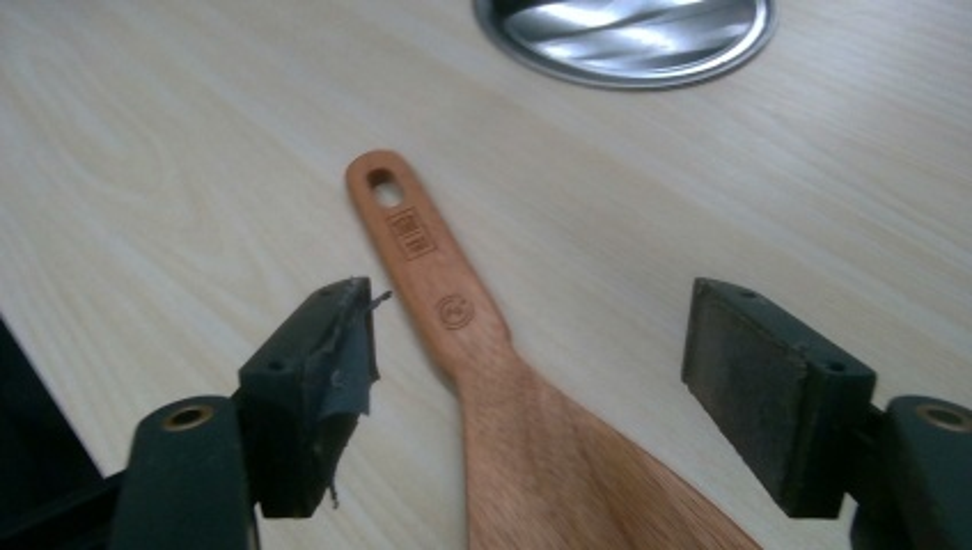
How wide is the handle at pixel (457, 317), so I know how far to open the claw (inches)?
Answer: approximately 0.9 inches
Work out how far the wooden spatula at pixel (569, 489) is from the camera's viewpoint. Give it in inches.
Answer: approximately 4.9 inches
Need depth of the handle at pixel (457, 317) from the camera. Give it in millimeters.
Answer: approximately 148 millimeters
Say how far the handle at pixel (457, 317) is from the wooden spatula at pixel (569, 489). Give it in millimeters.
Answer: approximately 56 millimeters
